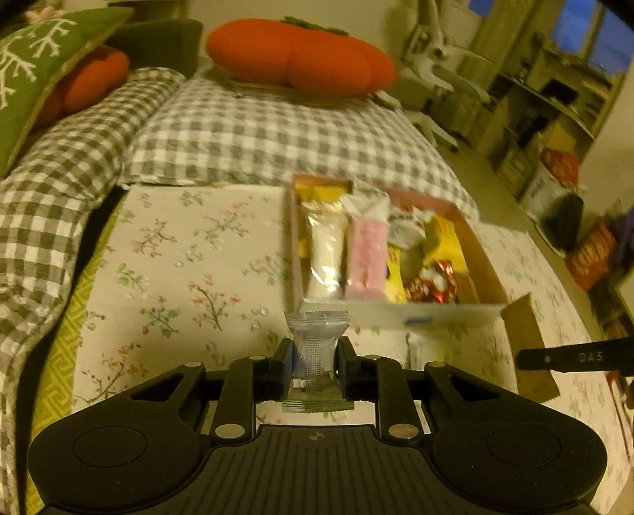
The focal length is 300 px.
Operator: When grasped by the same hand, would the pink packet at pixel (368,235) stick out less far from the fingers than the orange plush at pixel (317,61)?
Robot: Yes.
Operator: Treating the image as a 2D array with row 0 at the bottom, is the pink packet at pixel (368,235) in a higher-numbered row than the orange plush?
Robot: No.
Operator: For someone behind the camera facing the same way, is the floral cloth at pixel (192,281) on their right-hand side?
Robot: No.
